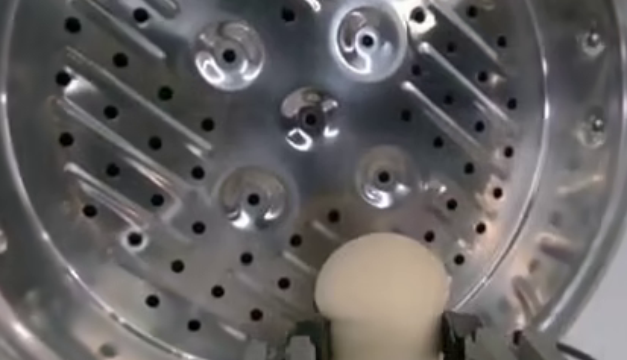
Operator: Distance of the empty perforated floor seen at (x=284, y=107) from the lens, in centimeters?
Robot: That's 26.0cm.
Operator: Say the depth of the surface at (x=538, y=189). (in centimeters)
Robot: Around 26.6cm.
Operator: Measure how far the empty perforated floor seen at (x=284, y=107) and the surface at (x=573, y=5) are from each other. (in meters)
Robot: That's roughly 0.149m.
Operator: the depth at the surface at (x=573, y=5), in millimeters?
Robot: 235mm, roughly.
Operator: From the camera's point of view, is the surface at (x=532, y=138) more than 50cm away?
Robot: no
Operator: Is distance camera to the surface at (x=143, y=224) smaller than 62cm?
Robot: yes
